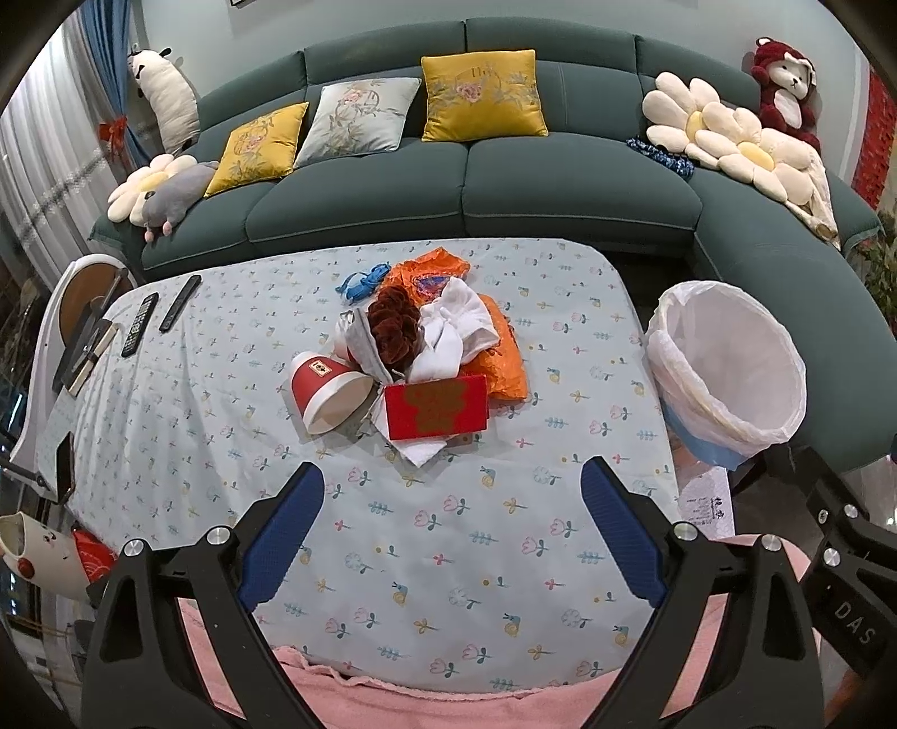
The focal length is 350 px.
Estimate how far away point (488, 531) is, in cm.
27.4
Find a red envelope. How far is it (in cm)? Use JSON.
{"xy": [440, 406], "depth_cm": 30.4}
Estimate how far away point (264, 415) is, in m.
0.37
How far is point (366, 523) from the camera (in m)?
0.29
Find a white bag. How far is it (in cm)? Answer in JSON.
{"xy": [730, 373], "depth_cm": 43.6}
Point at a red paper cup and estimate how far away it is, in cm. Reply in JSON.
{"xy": [328, 391], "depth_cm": 33.2}
